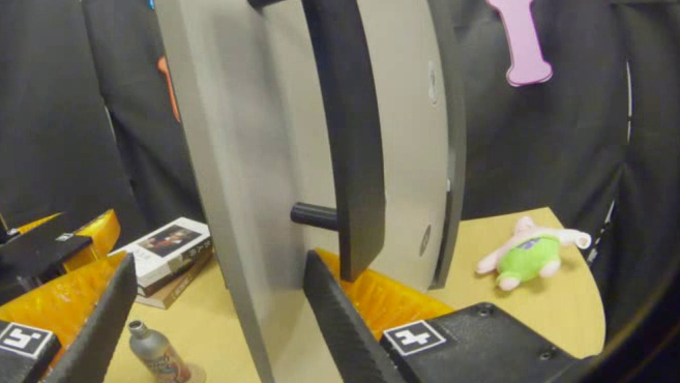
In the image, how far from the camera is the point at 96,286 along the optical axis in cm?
9.7

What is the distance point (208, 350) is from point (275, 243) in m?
0.591

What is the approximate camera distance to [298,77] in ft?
0.411

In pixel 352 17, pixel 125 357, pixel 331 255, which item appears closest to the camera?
pixel 352 17

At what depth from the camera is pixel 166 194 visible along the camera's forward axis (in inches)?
36.93

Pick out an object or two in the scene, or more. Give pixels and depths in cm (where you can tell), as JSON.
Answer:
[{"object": "small metal bottle", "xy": [159, 352], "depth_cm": 40.3}, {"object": "door", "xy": [234, 89], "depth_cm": 9.6}, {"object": "black bar handle", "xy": [341, 99], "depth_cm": 9.9}, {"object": "round coaster", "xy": [193, 381]}, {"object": "wooden table", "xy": [544, 317]}]

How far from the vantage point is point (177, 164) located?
0.883 metres

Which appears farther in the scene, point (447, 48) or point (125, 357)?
point (125, 357)

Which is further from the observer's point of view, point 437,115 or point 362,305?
point 437,115

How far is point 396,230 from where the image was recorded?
0.262 m

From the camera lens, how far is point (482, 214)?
35.24 inches

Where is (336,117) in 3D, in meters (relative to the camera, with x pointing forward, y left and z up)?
(0.102, 0.000, 0.026)

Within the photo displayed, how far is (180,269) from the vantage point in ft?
2.316

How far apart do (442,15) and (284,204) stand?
0.343 m

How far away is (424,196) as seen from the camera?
1.069 feet

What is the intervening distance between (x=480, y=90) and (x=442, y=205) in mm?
501

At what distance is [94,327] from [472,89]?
873 millimetres

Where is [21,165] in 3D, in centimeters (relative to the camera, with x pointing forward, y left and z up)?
(59.0, 84.4, 3.5)
